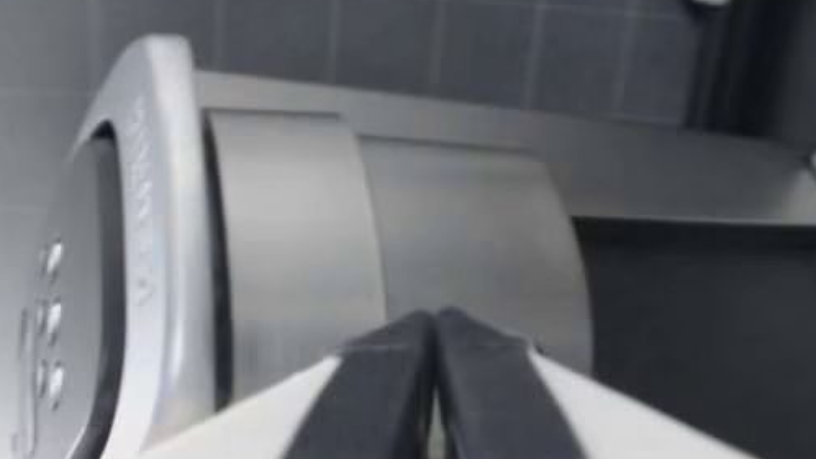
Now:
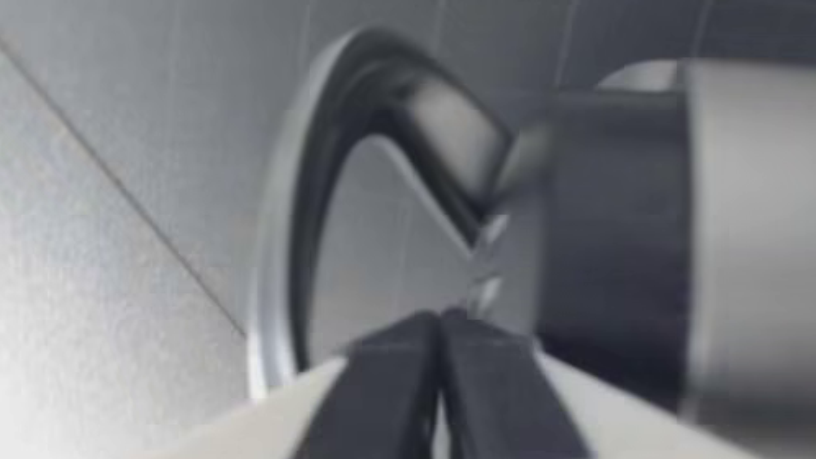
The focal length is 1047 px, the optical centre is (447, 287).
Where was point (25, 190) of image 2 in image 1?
out of view
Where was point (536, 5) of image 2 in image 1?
[60, 41]
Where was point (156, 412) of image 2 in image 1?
out of view
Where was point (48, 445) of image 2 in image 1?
out of view
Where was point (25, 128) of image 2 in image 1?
out of view
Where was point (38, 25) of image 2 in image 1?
out of view
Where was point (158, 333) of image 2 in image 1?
out of view
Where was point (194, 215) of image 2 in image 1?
out of view
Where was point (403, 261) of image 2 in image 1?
out of view
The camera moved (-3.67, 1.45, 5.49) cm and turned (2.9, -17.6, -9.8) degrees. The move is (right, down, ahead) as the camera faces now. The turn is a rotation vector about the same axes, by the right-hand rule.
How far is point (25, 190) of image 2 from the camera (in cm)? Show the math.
Same point in image 1: out of view, so can't triangulate
Depth ~ 42.5 cm
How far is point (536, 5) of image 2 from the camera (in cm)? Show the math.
Same point in image 1: (60, 41)
Lens distortion: small
Corrected for the turn = (60, 41) rotated by (-2.9, 17.6, 9.8) degrees = (438, 77)
Disparity in x = 438 - 536 = -98 px
Pixels from centre = 438 - 447 = -9 px
Depth = (focal length * move right - pixels from centre * move ahead) / disparity = (1047 * (-3.67) - (-9) * 5.49) / (-98) = (-3842.49 - (-49.41)) / (-98) = -3793.08 / (-98) = 38.7 cm
